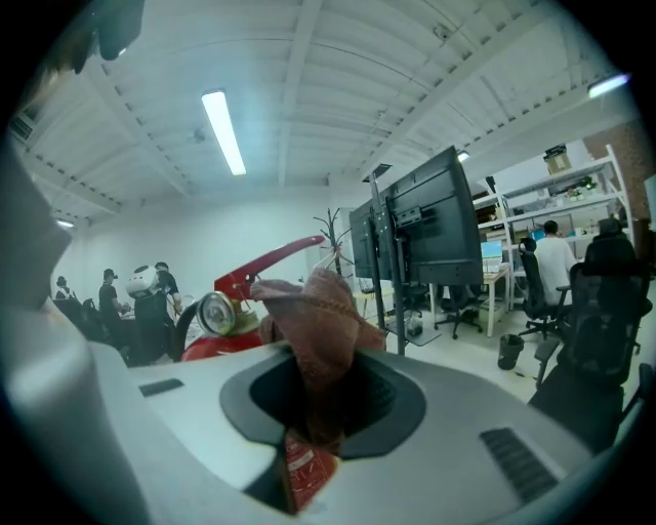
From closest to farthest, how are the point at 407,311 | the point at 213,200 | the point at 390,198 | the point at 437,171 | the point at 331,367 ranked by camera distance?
the point at 331,367 → the point at 437,171 → the point at 390,198 → the point at 213,200 → the point at 407,311

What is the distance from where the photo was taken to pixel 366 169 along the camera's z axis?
251.4 centimetres

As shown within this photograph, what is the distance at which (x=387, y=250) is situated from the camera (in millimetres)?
1000

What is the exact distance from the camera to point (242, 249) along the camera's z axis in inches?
89.77

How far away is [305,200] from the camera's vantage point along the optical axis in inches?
105.34

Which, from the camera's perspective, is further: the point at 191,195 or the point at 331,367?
the point at 191,195

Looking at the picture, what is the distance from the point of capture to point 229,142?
1.16 m

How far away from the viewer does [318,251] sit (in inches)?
80.68

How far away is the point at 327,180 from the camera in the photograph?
284.9 cm

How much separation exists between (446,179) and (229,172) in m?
2.84

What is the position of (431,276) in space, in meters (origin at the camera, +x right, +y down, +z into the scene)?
(0.569, 0.088, 0.756)

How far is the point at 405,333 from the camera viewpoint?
3.099 ft

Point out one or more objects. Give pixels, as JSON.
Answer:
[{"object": "bunched cloth", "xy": [323, 309]}, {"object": "gauge", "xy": [215, 313]}]

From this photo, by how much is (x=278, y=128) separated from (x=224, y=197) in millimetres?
1458

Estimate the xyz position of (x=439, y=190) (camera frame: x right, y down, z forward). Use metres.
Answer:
(0.580, -0.364, 0.661)

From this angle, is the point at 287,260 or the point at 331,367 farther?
the point at 287,260

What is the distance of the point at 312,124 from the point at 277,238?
1.70 metres

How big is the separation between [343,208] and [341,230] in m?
0.42
